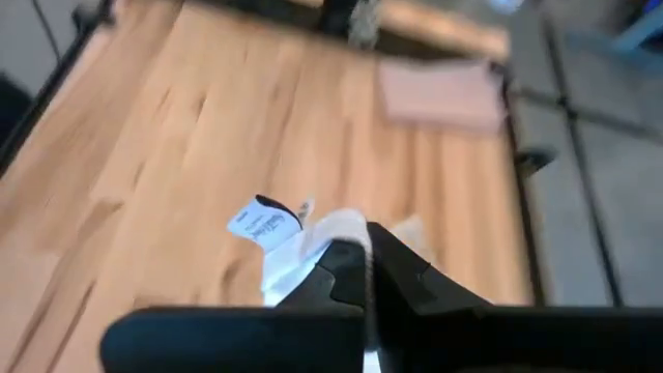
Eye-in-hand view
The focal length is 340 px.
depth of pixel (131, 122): 46.5cm
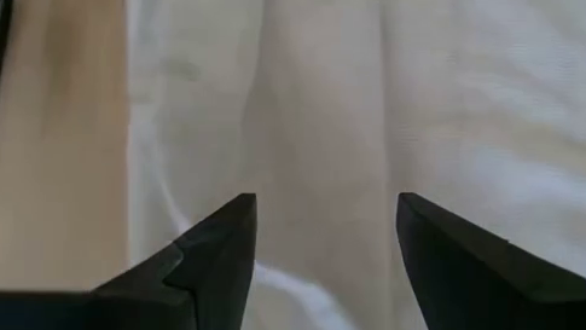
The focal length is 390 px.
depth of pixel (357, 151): 16.8cm
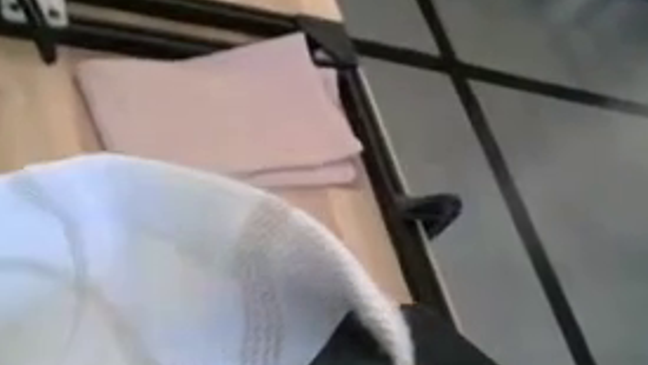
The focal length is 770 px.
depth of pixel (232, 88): 69.9cm
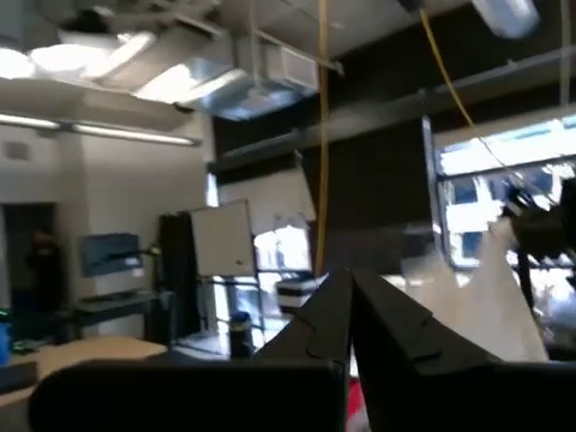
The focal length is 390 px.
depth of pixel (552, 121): 258.0cm
